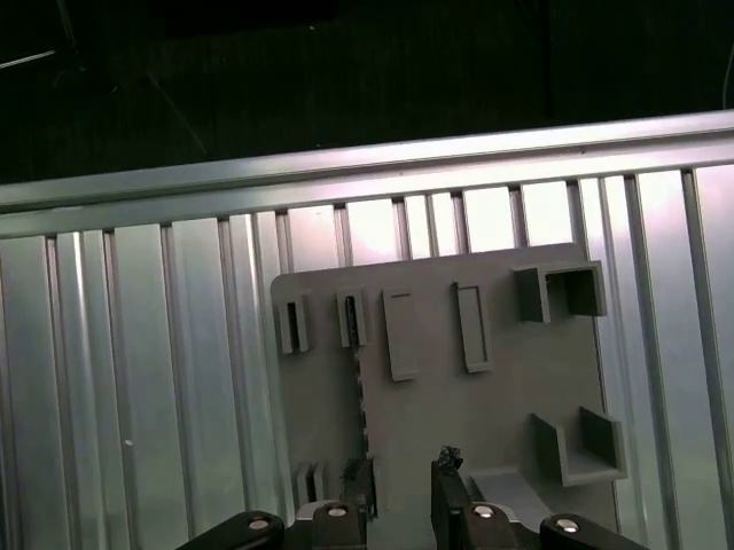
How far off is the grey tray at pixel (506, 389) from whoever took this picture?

29.6 cm

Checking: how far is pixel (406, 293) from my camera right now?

28.7 cm

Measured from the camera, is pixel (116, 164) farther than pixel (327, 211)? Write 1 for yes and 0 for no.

1

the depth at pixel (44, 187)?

30.4 cm

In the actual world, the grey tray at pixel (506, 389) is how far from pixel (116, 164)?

114.5 cm

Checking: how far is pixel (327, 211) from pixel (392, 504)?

19.8 cm

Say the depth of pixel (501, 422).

29.5 cm

